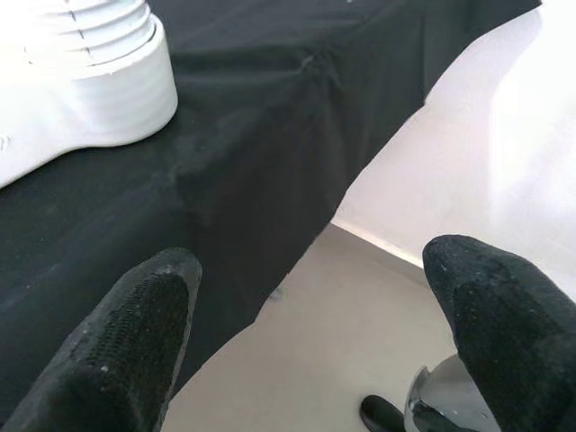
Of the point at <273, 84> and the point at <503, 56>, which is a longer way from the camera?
The point at <503, 56>
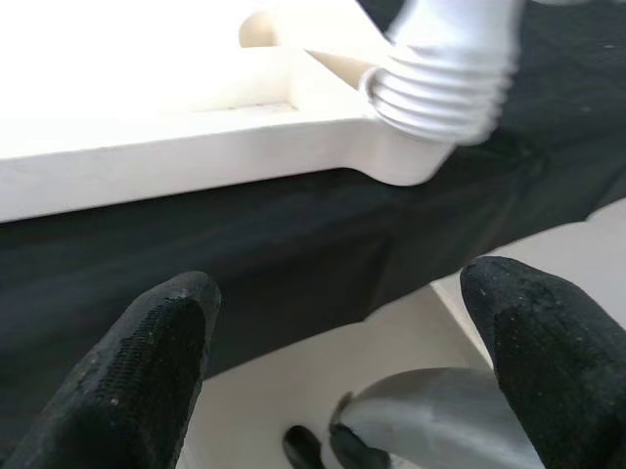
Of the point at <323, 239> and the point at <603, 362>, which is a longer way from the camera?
The point at <323, 239>
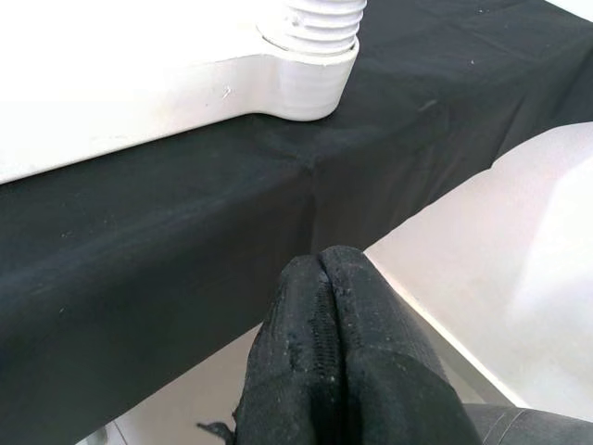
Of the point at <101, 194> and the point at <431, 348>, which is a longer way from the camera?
The point at <101, 194>
